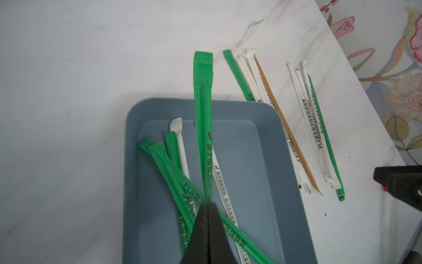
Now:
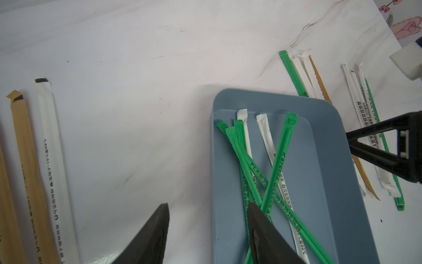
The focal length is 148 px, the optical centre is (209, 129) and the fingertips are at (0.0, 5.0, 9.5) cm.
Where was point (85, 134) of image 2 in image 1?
out of view
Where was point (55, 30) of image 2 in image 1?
out of view
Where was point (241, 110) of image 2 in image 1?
[175, 119]
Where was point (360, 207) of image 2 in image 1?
[300, 208]
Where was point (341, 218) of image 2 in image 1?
[286, 223]
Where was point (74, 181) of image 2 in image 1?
out of view
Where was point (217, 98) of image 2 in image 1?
[133, 112]
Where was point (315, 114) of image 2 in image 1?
[259, 117]
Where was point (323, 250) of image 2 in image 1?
[270, 259]
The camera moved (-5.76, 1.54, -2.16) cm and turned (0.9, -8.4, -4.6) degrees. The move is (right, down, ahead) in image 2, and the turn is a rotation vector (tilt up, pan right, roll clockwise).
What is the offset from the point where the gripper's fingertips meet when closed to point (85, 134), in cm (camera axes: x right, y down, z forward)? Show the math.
Same point in image 1: out of view, so can't triangulate
Depth ≈ 16.1 cm
Right of the camera = (x - centre x) * depth / focal length = (85 - 209) * 16.1 / 148 = -13.5 cm
Down from the camera = (y - centre y) * depth / focal length = (134 - 129) * 16.1 / 148 = 0.5 cm
From the fingertips = (right, down, depth) - fingertips = (-13.5, 0.5, 16.1) - (0.0, 5.0, 9.5) = (-13.5, -4.5, 6.6) cm
If I closed now, would that point be between the fingertips? no
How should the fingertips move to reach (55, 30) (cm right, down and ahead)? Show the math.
Same point in image 1: out of view, so can't triangulate
Depth ≈ 18.4 cm
Right of the camera ≈ -19.2 cm
Down from the camera ≈ -11.6 cm
From the fingertips = (right, down, depth) - fingertips = (-19.2, -11.6, 18.4) - (0.0, 5.0, 9.5) = (-19.2, -16.6, 8.9) cm
If I closed now, would that point be between the fingertips? no
